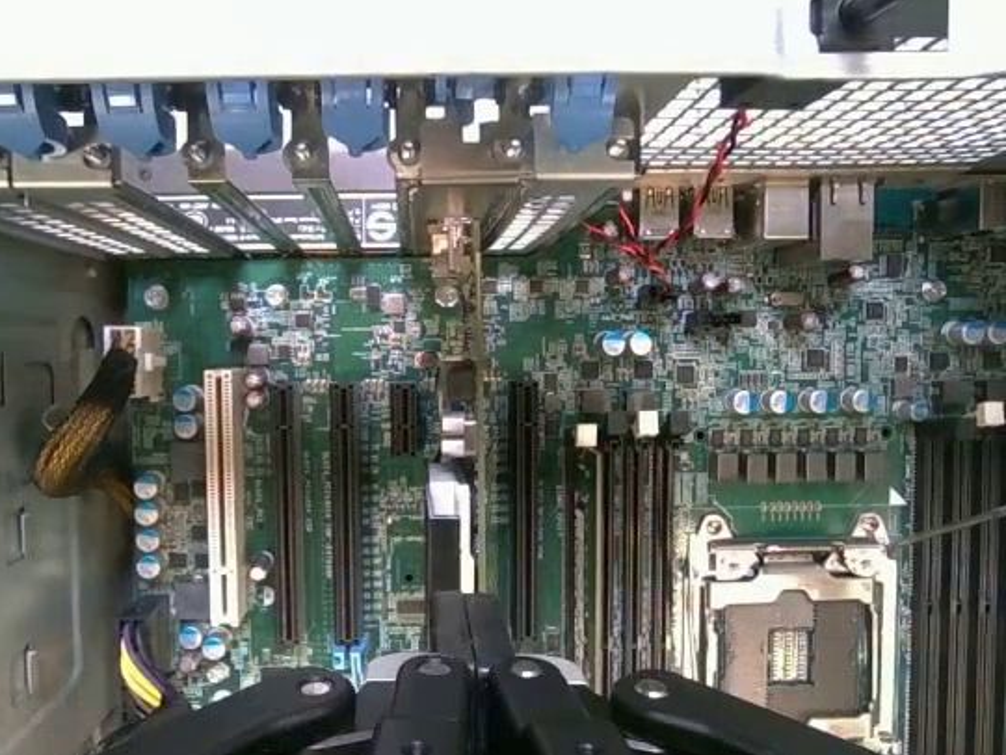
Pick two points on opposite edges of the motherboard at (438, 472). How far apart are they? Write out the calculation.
True size ≈ 27.4 cm
Endpoints: (136, 472), (919, 472)
Size in pixels = 919 − 136 = 783 px
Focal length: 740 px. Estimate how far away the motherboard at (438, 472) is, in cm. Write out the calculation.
Distance from the camera = focal length × true size ÷ size in pixels = 740 × 27.4 ÷ 783 = 25.9 cm
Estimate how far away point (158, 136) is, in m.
0.13
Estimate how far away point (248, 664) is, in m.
0.26
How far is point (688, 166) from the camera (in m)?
0.21
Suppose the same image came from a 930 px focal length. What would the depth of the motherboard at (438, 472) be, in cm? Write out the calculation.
Distance from the camera = focal length × true size ÷ size in pixels = 930 × 27.4 ÷ 783 = 32.5 cm
